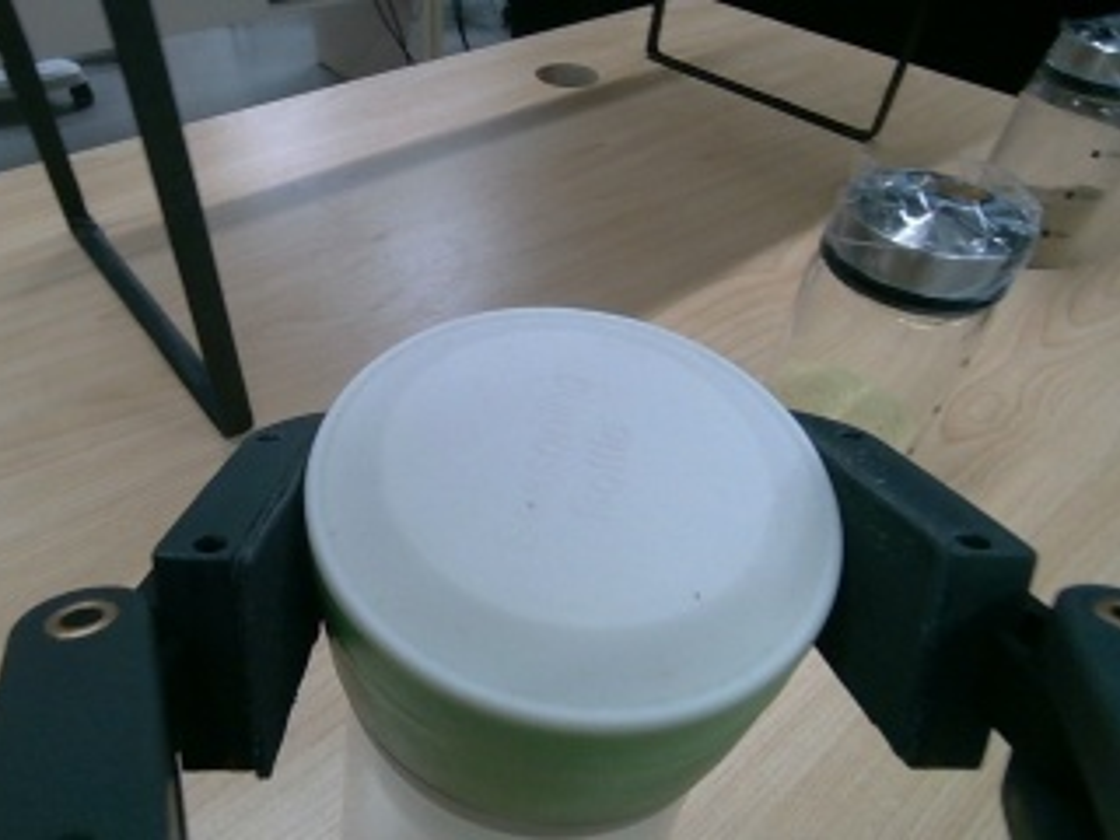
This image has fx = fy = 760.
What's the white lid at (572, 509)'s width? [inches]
2.2in wide.

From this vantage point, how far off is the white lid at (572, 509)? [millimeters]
Somewhere near 79mm.

